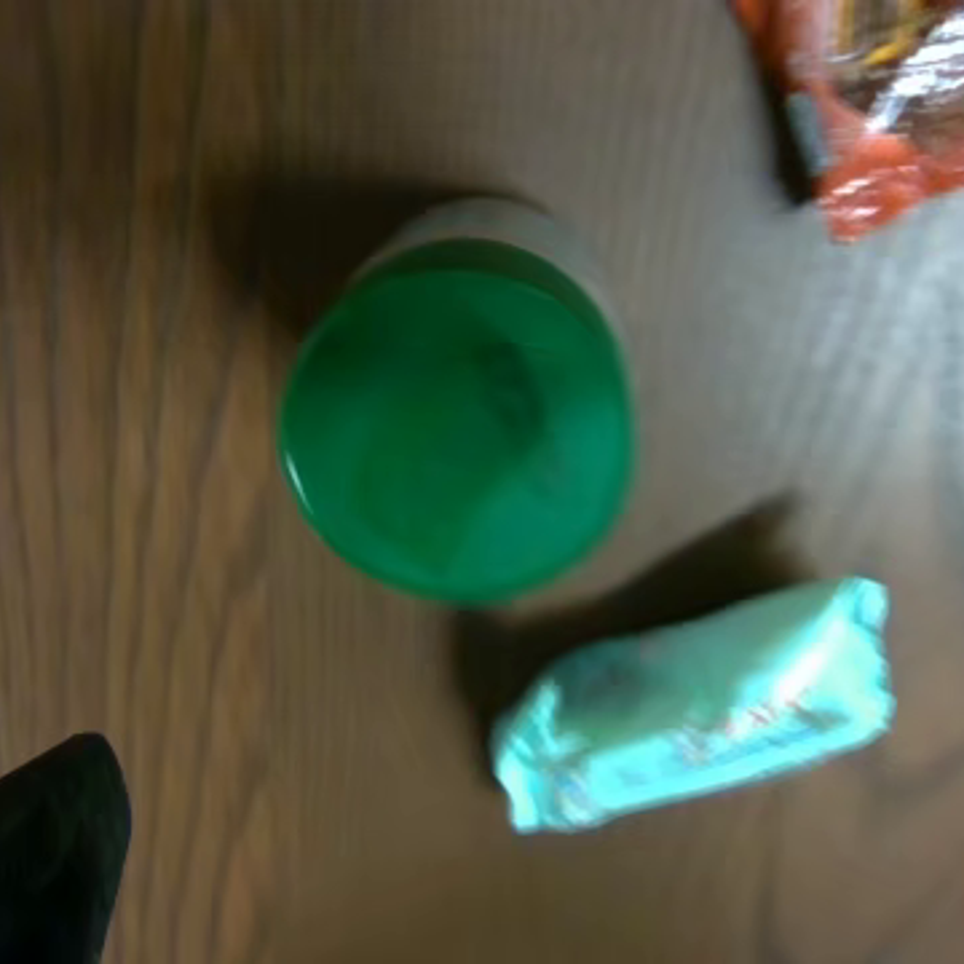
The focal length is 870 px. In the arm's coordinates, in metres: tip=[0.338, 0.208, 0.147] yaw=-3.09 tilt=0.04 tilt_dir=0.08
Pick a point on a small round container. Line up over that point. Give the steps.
Small round container: at (456, 405)
Where the gripper would land: (562, 507)
Error right in the image ≈ -0.019 m
Error up in the image ≈ 0.019 m
Image right, in the arm's axes = (cos(yaw), sin(yaw)) = (cos(-3.09), sin(-3.09)) = (-0.999, -0.052)
Image up, in the arm's axes = (-sin(yaw), cos(yaw)) = (0.052, -0.999)
Move = error right × image right + error up × image up = -0.019 × (-0.999, -0.052) + 0.019 × (0.052, -0.999) = (0.020, -0.018) m
New position = tip + move = (0.338, 0.208) + (0.020, -0.018) = (0.358, 0.190) m
Distance to move = √(0.020² + (-0.018)²) = 0.027 m
Lined up already (within 0.02 m)? 0.027 ≥ 0.02, so no
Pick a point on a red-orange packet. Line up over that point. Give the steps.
Red-orange packet: at (914, 124)
Where the gripper would land: (562, 507)
Error right in the image ≈ 0.075 m
Error up in the image ≈ 0.063 m
Image right, in the arm's axes = (cos(yaw), sin(yaw)) = (cos(-3.09), sin(-3.09)) = (-0.999, -0.052)
Image up, in the arm's axes = (-sin(yaw), cos(yaw)) = (0.052, -0.999)
Move = error right × image right + error up × image up = 0.075 × (-0.999, -0.052) + 0.063 × (0.052, -0.999) = (-0.072, -0.067) m
New position = tip + move = (0.338, 0.208) + (-0.072, -0.067) = (0.266, 0.141) m
Distance to move = √((-0.072)² + (-0.067)²) = 0.098 m
Lined up already (within 0.02 m)? 0.098 ≥ 0.02, so no
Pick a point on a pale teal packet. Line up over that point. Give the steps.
Pale teal packet: at (694, 708)
Where the gripper would land: (562, 507)
Error right in the image ≈ 0.035 m
Error up in the image ≈ -0.082 m
Image right, in the arm's axes = (cos(yaw), sin(yaw)) = (cos(-3.09), sin(-3.09)) = (-0.999, -0.052)
Image up, in the arm's axes = (-sin(yaw), cos(yaw)) = (0.052, -0.999)
Move = error right × image right + error up × image up = 0.035 × (-0.999, -0.052) + (-0.082) × (0.052, -0.999) = (-0.039, 0.080) m
New position = tip + move = (0.338, 0.208) + (-0.039, 0.080) = (0.299, 0.288) m
Distance to move = √((-0.039)² + 0.080²) = 0.089 m
Lined up already (within 0.02 m)? 0.089 ≥ 0.02, so no
